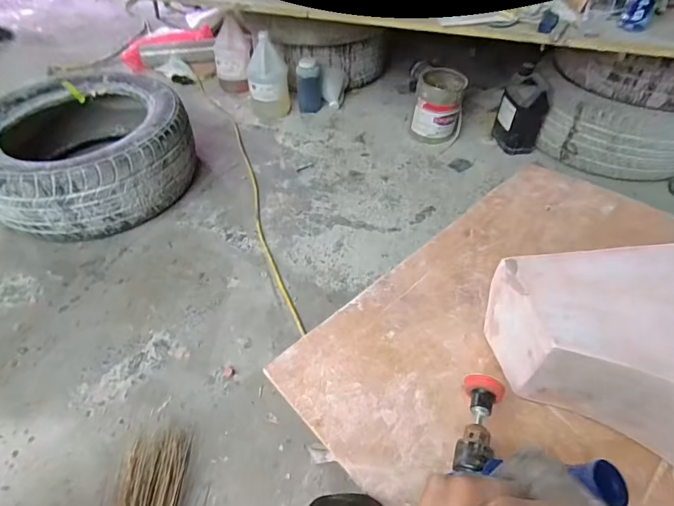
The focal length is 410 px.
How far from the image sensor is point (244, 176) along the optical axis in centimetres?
136.2

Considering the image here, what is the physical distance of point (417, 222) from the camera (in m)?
1.210

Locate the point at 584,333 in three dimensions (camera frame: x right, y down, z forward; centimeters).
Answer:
(28.9, 9.4, 48.4)

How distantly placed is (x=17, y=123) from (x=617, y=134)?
1.831 metres

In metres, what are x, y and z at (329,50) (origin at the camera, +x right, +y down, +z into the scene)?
(-0.032, -0.802, 1.608)

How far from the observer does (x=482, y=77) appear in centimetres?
185.0

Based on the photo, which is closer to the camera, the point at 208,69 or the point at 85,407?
the point at 85,407

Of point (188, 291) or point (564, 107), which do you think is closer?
point (188, 291)

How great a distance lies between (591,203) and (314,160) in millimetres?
873

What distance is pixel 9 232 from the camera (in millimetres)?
1167

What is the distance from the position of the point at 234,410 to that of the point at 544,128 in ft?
4.355

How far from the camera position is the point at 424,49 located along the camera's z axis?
6.299ft

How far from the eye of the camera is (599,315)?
0.504 metres

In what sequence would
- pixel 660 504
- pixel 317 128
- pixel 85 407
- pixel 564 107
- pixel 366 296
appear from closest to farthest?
pixel 660 504, pixel 366 296, pixel 85 407, pixel 564 107, pixel 317 128

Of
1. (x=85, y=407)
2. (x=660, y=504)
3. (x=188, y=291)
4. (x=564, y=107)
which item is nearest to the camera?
(x=660, y=504)

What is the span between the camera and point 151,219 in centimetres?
121.1

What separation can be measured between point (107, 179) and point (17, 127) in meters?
0.460

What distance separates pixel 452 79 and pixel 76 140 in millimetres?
1305

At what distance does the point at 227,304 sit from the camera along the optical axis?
3.313ft

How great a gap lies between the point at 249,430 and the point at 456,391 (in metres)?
0.440

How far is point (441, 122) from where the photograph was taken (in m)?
1.439

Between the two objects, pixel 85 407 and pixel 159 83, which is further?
pixel 159 83

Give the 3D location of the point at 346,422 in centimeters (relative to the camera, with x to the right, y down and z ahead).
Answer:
(1.2, 22.4, 53.6)
